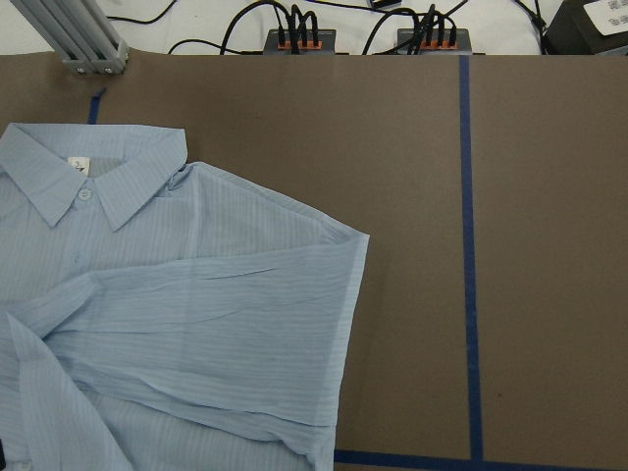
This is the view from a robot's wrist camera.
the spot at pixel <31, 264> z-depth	452 mm.
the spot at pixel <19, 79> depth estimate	520 mm.
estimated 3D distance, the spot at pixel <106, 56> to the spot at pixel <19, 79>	125 mm.
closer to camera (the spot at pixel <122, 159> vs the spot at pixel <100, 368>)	The spot at pixel <100, 368>.
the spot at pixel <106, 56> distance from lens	483 mm.
